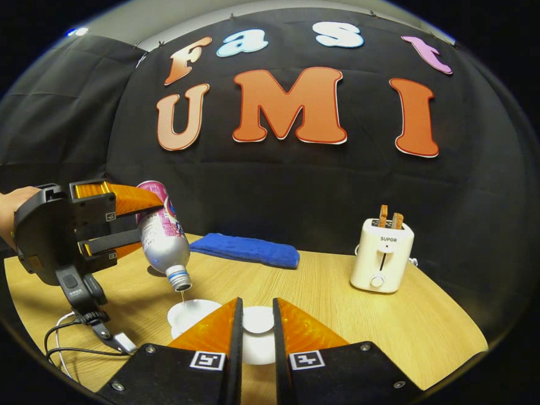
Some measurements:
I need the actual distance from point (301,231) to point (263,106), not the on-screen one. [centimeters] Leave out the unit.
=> 46.6
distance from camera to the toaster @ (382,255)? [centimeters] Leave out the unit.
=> 32.5
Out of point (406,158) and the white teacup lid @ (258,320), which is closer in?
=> white teacup lid @ (258,320)
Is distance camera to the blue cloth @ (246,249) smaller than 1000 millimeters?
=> Yes
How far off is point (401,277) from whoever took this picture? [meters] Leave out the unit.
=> 0.315
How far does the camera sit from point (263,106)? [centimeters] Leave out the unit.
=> 55.4
